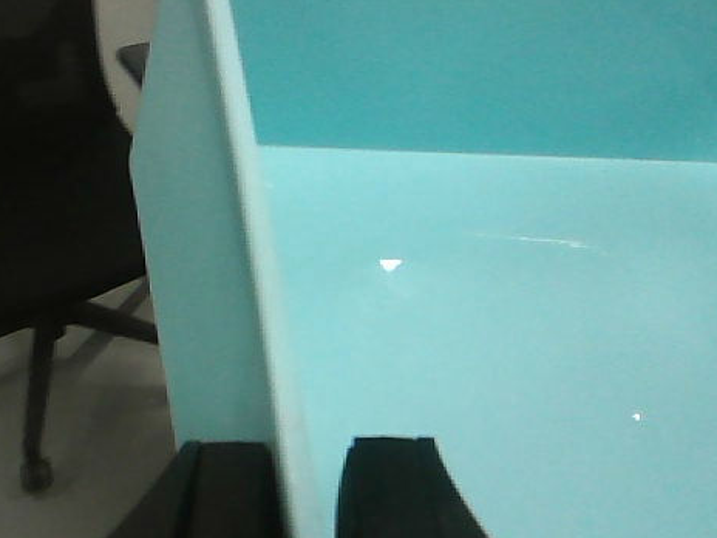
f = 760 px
Input: Tell me how far into the scene point (x=458, y=166) sits, measured from the camera. Measure in inches. Roughly is fine.
Output: 11 inches
Input: Is a blue bin in the frame?
Output: yep
Input: For this image, determine the depth of point (x=105, y=257). Measure in inches. Roughly is fine.
Output: 42 inches
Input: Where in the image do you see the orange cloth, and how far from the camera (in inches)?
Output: I can't spot any orange cloth.
